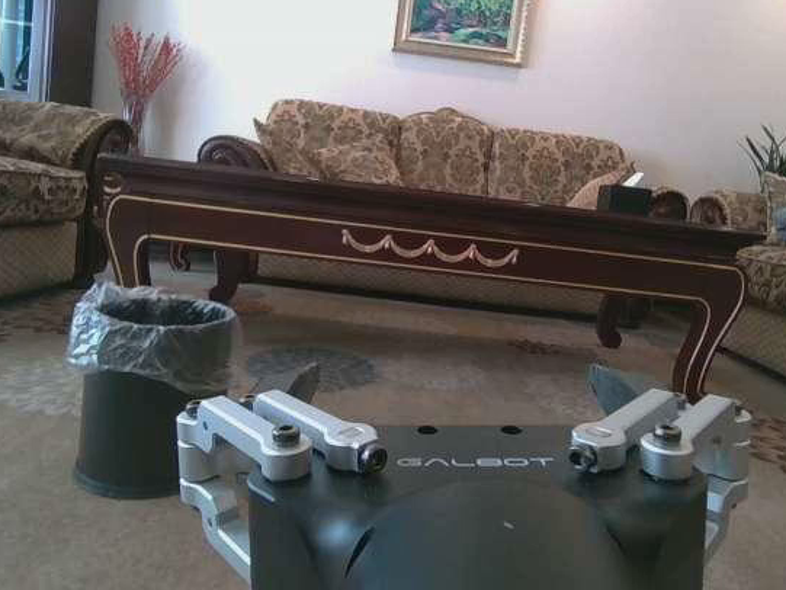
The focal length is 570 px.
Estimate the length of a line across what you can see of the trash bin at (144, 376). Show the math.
Physical size ≈ 33.6 cm
Endpoints: (117, 497), (164, 293)
Size in the image = √((164 - 117)² + (497 - 293)²) = 209 px
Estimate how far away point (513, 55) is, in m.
3.465
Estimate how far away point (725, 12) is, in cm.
348.1
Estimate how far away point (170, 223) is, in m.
1.450
